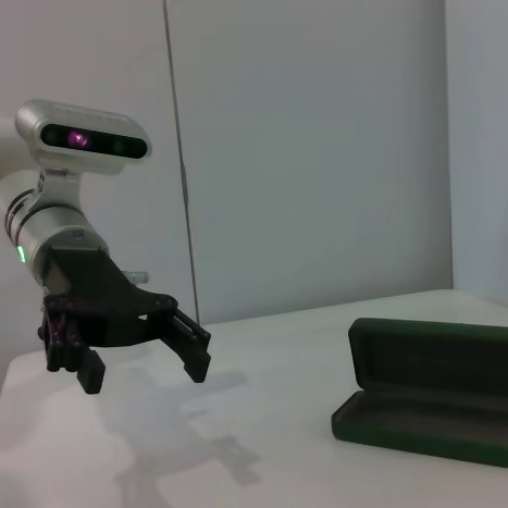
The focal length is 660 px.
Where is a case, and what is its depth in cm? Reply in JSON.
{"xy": [448, 397], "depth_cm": 52.8}
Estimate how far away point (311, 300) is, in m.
0.895
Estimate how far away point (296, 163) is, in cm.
85.7
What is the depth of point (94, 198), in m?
0.775
